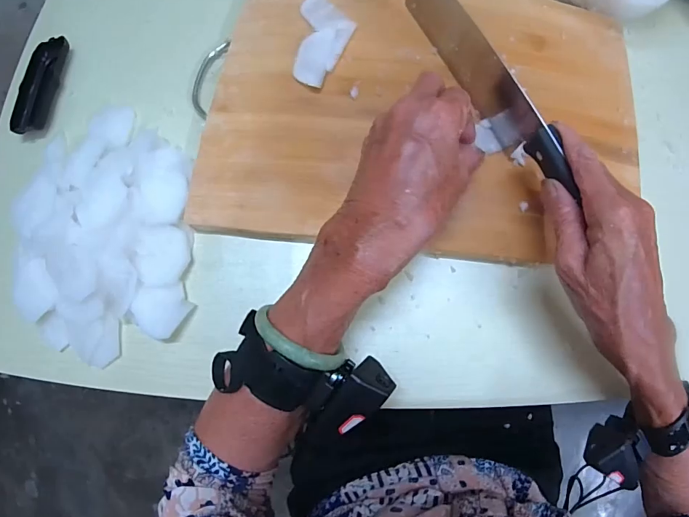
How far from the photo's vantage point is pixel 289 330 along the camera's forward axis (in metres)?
0.27

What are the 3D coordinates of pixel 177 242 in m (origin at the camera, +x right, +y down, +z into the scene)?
(-0.134, -0.014, 0.342)

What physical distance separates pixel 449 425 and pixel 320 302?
31.2cm

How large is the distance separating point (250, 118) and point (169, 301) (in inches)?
6.22

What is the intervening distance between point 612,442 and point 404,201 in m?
0.22

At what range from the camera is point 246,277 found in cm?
34.9

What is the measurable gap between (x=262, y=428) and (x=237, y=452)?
28 millimetres

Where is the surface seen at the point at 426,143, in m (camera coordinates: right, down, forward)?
(0.047, -0.068, 0.254)

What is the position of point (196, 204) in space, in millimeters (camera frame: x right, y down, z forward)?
(-119, -44, 345)

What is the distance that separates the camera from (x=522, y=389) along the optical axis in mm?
327

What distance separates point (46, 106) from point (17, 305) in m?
0.20

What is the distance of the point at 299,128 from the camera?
0.34 meters

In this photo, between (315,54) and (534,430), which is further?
(534,430)

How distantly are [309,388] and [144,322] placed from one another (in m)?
0.15

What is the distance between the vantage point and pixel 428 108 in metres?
0.26

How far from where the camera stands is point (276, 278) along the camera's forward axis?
34.7 centimetres

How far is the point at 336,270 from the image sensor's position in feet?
0.85

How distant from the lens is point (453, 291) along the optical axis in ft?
1.12

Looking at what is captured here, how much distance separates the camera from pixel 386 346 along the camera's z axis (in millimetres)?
336
